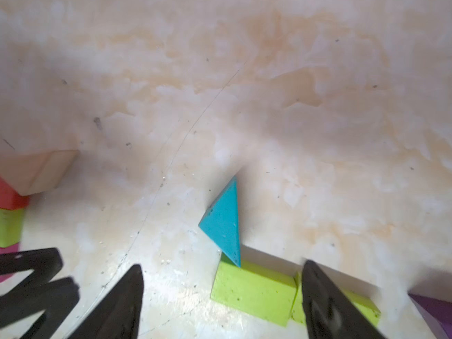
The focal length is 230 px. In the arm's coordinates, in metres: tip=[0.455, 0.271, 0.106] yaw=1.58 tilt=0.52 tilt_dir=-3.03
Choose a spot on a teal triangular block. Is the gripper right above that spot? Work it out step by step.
Teal triangular block: at (226, 225)
Spot straight below the gripper: (223, 233)
Offset right in the picture ~ 0.002 m
Offset up in the picture ~ 0.005 m
Picture right, in the arm's axes = (cos(yaw), sin(yaw)) = (cos(1.58), sin(1.58)) = (-0.009, 1.000)
Picture up, in the arm's axes = (-sin(yaw), cos(yaw)) = (-1.000, -0.009)
Move = offset right * picture right + offset up * picture up = 0.002 * (-0.009, 1.000) + 0.005 * (-1.000, -0.009) = (-0.005, 0.002) m
Target = tip + move = (0.455, 0.271) + (-0.005, 0.002) = (0.450, 0.273) m
Distance to move = sqrt((-0.005)**2 + 0.002**2) = 0.005 m
Lined up (within 0.02 m)? 0.005 < 0.02, so yes
